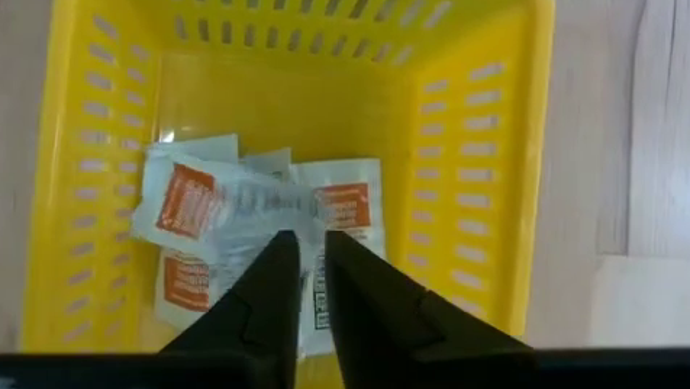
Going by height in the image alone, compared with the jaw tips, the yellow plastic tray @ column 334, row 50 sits higher.
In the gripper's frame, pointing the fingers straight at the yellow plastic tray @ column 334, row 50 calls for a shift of 0.8 cm right and 4.1 cm up.
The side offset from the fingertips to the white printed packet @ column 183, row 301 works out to 3.9 cm left.
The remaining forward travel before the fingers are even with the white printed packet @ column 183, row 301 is 2.8 cm.
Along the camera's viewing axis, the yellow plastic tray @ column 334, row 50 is 14.8 cm out.
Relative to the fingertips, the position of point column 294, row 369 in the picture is lower.
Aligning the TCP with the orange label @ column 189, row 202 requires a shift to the left.
